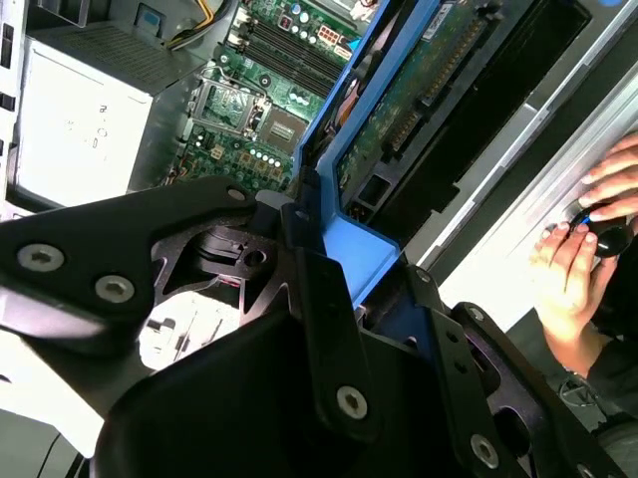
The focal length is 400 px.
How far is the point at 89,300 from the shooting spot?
2.48 inches

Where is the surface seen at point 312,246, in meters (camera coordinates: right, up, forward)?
(-0.001, -0.003, 0.106)

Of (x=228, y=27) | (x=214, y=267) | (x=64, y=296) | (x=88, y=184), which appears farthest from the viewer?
(x=228, y=27)

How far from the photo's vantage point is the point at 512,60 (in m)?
0.108

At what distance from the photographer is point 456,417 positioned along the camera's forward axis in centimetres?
7.4

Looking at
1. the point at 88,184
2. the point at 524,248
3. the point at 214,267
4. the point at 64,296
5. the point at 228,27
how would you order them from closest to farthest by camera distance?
1. the point at 64,296
2. the point at 214,267
3. the point at 88,184
4. the point at 228,27
5. the point at 524,248

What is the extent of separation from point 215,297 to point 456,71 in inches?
11.01

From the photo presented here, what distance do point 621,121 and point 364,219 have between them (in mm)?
445

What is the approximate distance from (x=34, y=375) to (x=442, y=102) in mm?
116

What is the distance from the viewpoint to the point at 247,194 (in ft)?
0.367

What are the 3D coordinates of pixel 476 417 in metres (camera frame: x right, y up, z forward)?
(0.031, -0.035, 0.077)

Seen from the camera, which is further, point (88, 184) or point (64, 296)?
point (88, 184)

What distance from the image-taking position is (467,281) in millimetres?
541

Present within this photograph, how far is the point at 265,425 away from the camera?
63mm

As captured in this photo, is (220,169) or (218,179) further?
(220,169)

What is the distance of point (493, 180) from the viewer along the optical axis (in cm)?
28.2

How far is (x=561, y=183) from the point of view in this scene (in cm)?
46.5

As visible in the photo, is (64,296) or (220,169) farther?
(220,169)

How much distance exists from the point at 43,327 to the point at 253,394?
0.116 ft

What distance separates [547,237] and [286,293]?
49.6 cm

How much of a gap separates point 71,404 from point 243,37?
1.208 feet

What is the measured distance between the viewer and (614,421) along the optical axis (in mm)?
1523

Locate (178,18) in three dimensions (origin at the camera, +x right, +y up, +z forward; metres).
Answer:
(-0.131, 0.207, 0.369)
